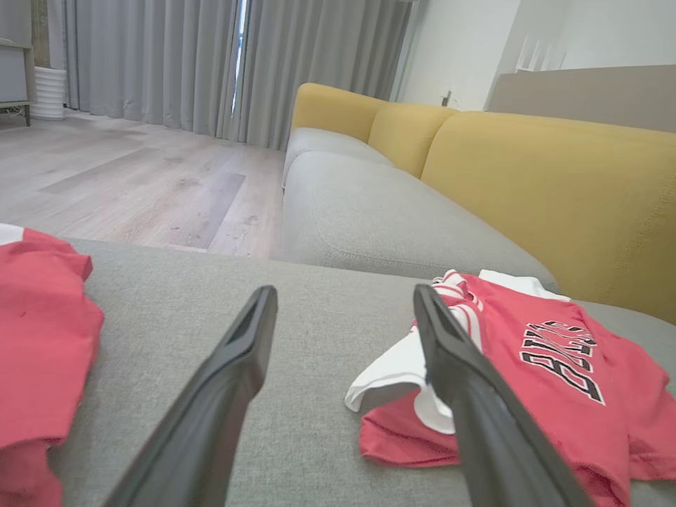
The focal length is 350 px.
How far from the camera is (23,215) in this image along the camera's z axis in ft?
3.76

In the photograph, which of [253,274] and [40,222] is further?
[40,222]

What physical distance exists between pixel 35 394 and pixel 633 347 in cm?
48.1

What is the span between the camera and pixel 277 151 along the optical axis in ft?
11.05

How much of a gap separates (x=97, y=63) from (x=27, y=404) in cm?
389.1

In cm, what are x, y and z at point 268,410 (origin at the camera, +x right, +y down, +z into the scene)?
(-4.2, 9.6, 20.6)

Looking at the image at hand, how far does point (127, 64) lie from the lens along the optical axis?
3.07 m

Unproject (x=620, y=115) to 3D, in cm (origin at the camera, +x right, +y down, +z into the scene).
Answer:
(87.7, -42.8, 103.9)

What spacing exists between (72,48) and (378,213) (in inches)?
141.98

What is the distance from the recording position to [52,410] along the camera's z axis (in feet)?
0.47

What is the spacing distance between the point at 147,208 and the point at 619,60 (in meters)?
2.00

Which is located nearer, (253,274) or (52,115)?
(253,274)

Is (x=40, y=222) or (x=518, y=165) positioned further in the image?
(x=40, y=222)

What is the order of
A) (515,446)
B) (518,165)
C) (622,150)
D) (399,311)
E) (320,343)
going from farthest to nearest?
1. (518,165)
2. (622,150)
3. (399,311)
4. (320,343)
5. (515,446)

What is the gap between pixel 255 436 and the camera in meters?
0.19

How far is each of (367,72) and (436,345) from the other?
372.4cm

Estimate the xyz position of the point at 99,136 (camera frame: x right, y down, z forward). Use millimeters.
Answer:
(-1645, -811, 2394)

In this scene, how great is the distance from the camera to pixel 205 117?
10.896 feet

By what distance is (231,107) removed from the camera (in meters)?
3.33

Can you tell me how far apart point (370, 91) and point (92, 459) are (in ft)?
12.13

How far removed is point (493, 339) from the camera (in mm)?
324

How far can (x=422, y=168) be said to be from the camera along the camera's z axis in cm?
169.3

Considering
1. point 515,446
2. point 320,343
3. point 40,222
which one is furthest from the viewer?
point 40,222
